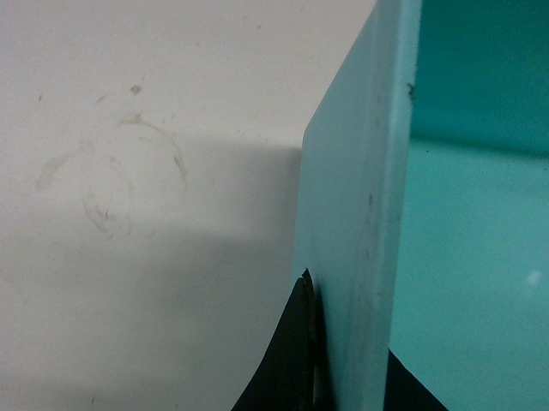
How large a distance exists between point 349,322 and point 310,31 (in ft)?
0.609

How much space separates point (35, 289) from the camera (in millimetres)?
175

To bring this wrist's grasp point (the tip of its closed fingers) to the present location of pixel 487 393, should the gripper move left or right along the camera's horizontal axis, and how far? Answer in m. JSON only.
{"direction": "right", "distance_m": 0.089}

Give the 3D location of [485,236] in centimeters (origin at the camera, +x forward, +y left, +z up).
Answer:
(17.2, -10.0, -1.1)

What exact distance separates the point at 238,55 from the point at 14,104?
0.121m

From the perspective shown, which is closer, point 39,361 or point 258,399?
point 258,399

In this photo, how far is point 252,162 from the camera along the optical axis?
18.9cm

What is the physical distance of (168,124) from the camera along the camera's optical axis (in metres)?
0.186

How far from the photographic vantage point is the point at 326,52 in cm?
20.1

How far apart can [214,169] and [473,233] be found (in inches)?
5.30

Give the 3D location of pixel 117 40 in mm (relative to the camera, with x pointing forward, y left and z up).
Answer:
(191, 91, 96)

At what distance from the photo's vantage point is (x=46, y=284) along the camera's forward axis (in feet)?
0.575

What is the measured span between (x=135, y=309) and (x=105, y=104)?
0.360ft

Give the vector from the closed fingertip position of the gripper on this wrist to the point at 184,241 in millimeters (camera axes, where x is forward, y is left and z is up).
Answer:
(82, 60, 9)

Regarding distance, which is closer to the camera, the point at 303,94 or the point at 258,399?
the point at 258,399

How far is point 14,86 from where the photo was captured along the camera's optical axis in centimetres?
18.3

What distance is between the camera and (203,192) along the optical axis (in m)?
0.184

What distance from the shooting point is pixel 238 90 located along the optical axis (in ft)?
0.634

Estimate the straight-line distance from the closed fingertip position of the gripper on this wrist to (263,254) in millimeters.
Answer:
87

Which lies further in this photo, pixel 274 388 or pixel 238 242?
pixel 238 242

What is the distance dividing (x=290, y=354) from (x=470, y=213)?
13.9 cm

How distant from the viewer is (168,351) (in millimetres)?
175

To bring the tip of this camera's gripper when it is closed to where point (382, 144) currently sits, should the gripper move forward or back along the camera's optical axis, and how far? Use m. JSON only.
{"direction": "back", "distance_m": 0.042}

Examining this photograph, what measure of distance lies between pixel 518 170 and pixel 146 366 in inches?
8.34

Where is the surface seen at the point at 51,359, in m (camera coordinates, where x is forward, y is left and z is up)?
(0.171, 0.114, -0.072)
